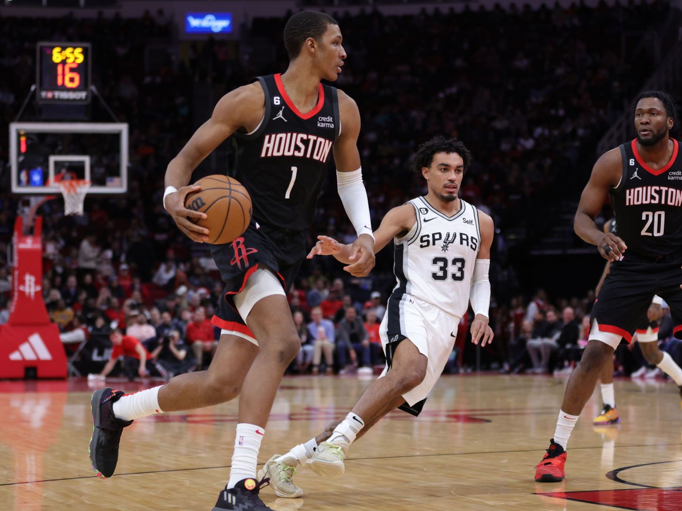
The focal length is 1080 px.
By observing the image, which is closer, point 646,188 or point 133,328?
point 646,188

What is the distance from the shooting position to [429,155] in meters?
6.28

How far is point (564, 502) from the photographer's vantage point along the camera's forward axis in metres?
5.22

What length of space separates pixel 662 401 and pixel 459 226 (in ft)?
21.5

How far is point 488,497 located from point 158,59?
23824mm

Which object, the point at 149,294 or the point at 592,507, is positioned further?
the point at 149,294

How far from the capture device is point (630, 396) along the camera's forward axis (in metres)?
12.5

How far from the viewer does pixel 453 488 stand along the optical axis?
577 cm

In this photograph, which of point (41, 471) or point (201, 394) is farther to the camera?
point (41, 471)

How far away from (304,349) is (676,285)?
475 inches

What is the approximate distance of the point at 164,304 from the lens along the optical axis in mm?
18130

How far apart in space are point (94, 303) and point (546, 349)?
25.3ft

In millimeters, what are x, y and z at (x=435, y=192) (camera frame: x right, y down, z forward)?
(543, -363, 6249)

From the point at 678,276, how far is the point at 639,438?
2.11m

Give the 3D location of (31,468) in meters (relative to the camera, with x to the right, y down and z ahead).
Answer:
(-1.88, 1.29, 6.46)

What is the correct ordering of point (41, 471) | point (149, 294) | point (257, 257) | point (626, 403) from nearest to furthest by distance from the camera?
point (257, 257), point (41, 471), point (626, 403), point (149, 294)

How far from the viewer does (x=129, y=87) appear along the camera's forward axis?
26.3 meters

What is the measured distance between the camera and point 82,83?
16.1 meters

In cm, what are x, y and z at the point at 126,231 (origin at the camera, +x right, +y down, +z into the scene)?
(-440, -50, 2191)

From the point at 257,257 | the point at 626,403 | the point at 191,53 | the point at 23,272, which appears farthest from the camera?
the point at 191,53

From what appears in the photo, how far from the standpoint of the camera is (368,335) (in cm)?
1848

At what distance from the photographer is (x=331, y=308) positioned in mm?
19225

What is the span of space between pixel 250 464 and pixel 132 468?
225 centimetres
